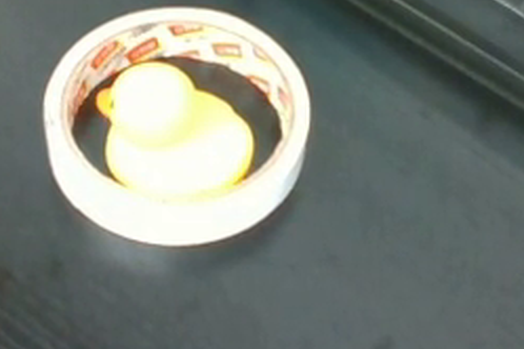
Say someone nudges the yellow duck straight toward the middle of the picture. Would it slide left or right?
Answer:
right
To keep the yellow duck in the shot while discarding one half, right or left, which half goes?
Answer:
right
